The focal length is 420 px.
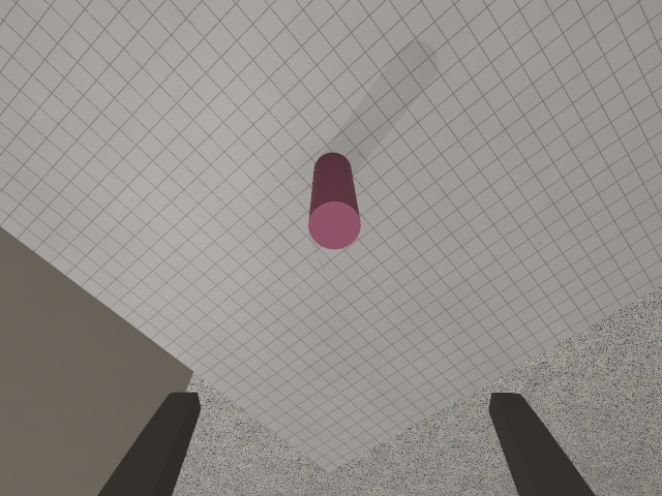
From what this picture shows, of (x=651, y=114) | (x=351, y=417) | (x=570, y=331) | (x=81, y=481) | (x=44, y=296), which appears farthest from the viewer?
(x=44, y=296)

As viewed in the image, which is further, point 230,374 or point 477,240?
point 230,374

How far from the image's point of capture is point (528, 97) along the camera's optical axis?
8.70 inches

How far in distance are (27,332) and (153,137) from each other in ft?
1.666

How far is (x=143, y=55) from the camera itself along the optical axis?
0.211 m

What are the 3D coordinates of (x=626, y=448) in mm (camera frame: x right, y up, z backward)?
(1096, -746, -1571)

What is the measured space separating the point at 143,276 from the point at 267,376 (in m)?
0.112

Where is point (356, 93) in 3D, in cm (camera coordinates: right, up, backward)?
(1.3, 8.0, -21.9)

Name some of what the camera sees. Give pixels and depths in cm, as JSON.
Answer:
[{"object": "cylinder", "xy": [333, 203], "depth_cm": 16.6}]

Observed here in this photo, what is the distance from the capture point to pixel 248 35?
20.7cm

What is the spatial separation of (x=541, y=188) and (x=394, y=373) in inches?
6.27

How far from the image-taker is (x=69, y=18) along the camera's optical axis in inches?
7.99

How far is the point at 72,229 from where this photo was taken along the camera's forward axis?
0.254 m

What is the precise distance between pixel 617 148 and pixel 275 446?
1.577 m

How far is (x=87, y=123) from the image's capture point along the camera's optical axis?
0.740 ft

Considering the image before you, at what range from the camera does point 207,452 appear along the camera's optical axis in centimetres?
156.3

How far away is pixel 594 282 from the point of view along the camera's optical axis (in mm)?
273

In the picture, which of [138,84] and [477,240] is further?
[477,240]
